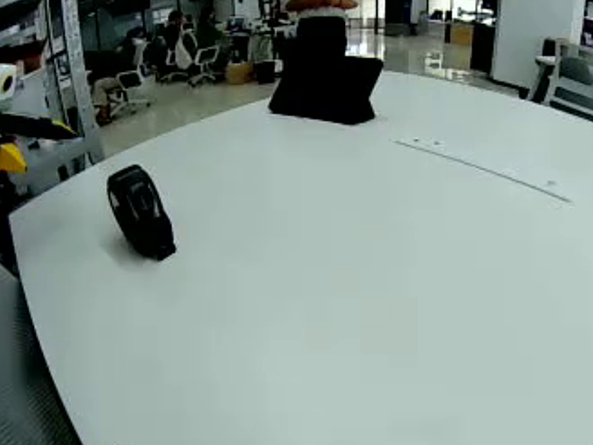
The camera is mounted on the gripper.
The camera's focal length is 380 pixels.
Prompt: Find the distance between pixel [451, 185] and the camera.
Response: Around 48.1cm.

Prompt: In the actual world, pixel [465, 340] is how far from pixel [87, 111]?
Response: ~120.0cm

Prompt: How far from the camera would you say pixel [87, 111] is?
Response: Its depth is about 104.6cm.

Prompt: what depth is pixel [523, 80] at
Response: Somewhere near 416.0cm.

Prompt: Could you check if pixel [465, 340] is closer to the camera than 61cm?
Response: Yes.

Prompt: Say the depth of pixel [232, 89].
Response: 426.1cm.

